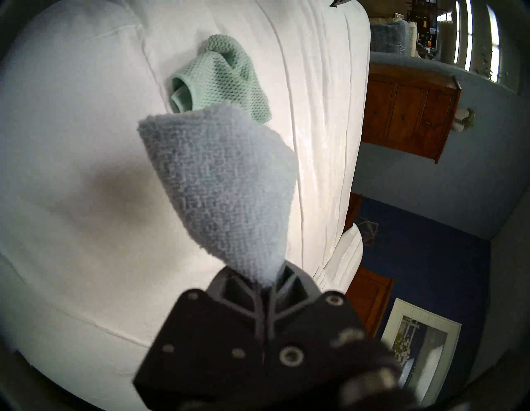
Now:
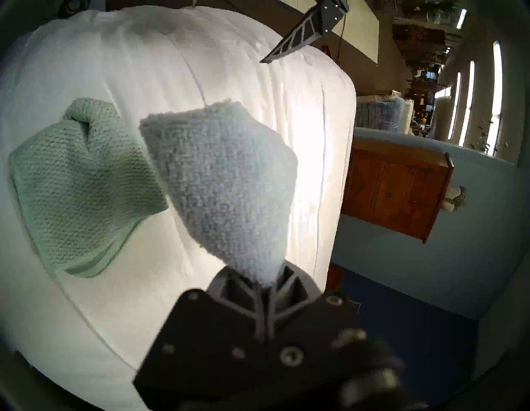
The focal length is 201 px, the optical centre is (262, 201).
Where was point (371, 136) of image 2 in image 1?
[381, 59]
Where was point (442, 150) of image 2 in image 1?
[449, 73]
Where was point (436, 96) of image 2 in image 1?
[439, 20]
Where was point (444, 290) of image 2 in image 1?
[456, 209]
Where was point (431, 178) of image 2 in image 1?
[442, 99]
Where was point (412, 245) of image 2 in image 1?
[425, 166]
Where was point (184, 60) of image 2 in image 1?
[258, 4]
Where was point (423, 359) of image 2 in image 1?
[440, 273]
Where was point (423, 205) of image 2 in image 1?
[435, 125]
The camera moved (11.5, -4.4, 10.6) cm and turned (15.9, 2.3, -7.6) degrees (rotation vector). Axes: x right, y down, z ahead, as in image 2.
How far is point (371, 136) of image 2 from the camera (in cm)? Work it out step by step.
Same point in image 1: (381, 59)
Lens distortion: too large to triangulate
Estimated depth ≈ 181.5 cm
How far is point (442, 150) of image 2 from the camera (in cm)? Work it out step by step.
Same point in image 1: (449, 73)
Lens distortion: too large to triangulate
Estimated depth ≈ 144.9 cm
